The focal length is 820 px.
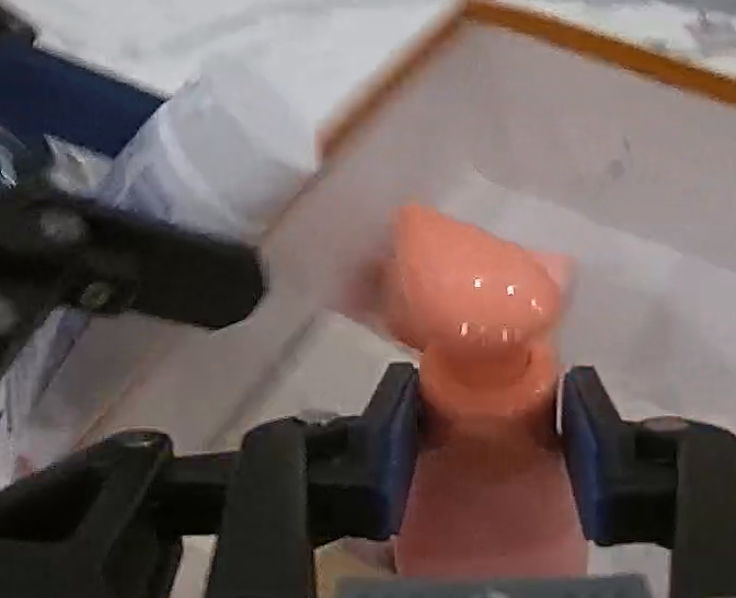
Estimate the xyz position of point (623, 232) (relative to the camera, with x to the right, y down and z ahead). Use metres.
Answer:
(0.126, -0.032, 0.390)

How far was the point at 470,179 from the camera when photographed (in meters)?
0.427

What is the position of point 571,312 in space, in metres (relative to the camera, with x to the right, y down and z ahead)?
(0.094, 0.007, 0.372)

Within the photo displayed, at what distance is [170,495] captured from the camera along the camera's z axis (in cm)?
9.2

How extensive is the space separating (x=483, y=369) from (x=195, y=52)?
481 mm

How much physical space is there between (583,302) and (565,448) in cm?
26.4

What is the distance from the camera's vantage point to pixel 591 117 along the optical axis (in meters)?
0.349

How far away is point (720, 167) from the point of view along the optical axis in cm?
32.3

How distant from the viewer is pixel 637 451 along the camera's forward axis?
0.096 metres

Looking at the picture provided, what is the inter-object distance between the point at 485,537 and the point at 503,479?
1.3cm

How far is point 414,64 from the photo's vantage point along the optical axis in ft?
1.105

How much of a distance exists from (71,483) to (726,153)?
30.6cm

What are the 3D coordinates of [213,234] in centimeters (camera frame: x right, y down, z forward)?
(-2.6, -1.0, 13.2)

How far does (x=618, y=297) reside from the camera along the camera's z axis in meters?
0.375

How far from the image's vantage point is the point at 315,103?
19.33 inches

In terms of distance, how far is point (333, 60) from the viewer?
51.8 cm
